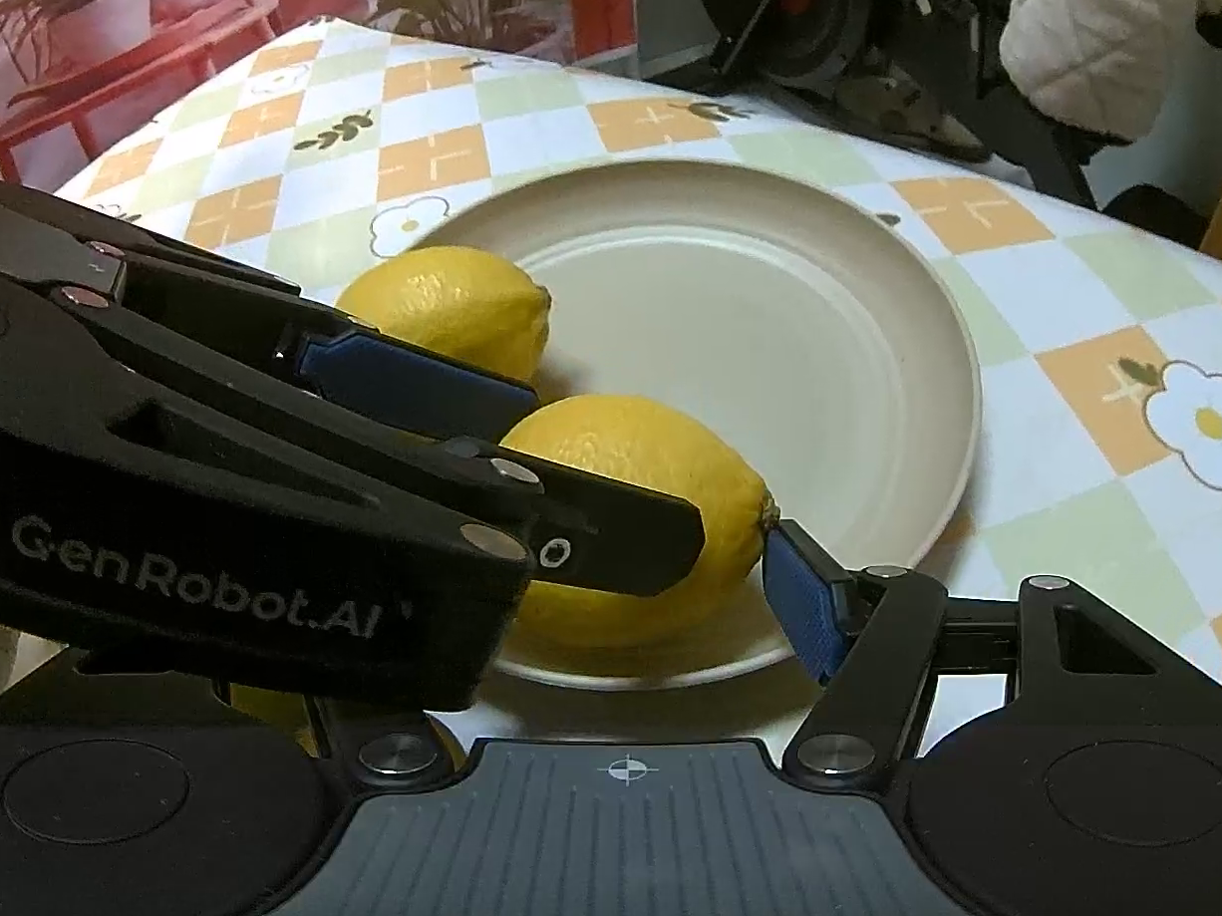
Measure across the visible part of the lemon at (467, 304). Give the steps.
True size ≈ 5.4 cm
Edges: (370, 270), (547, 333)
Apparent size = √((547 − 370)² + (333 − 270)²) = 188 px
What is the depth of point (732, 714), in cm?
16.4
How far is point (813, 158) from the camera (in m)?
0.319
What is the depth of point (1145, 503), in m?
0.183
